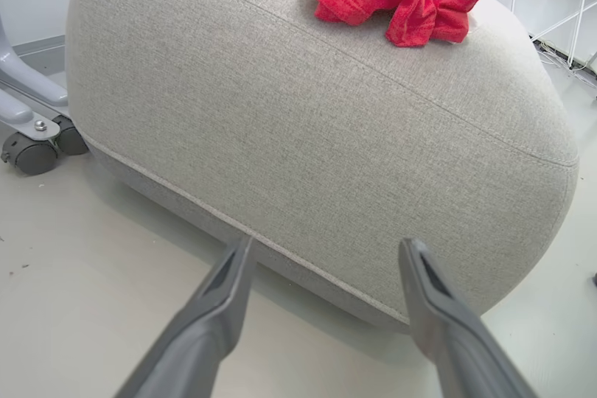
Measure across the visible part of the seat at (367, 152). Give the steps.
Real size ≈ 53.0 cm
Endpoints: (73, 118), (577, 177)
Apparent size = √((577 − 73)² + (177 − 118)²) = 507 px
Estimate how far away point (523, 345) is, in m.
0.60
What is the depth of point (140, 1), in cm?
31.7
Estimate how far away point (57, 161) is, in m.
0.52
